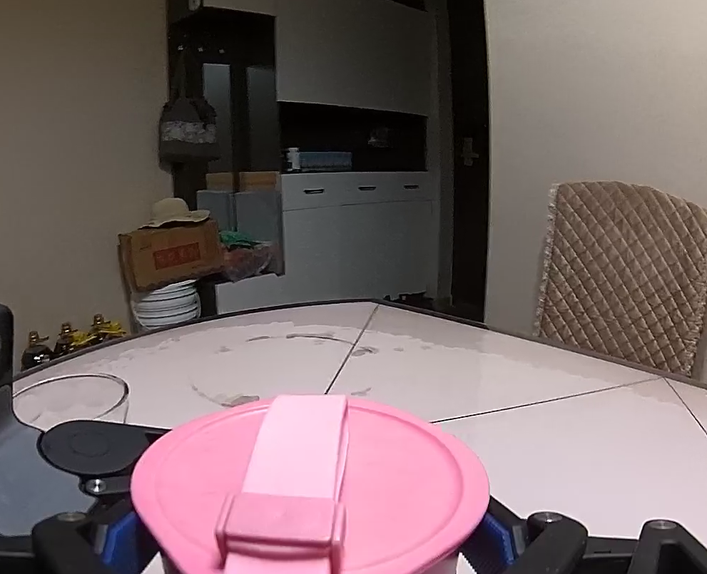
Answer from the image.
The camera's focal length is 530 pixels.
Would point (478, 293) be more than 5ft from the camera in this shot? yes
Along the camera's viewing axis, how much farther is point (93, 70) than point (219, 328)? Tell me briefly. By about 4.3ft.
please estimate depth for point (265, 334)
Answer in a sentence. That's 2.1ft.
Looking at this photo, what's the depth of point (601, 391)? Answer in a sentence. Point (601, 391) sits about 1.6ft away.
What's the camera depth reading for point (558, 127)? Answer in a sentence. It's roughly 4.2ft from the lens.
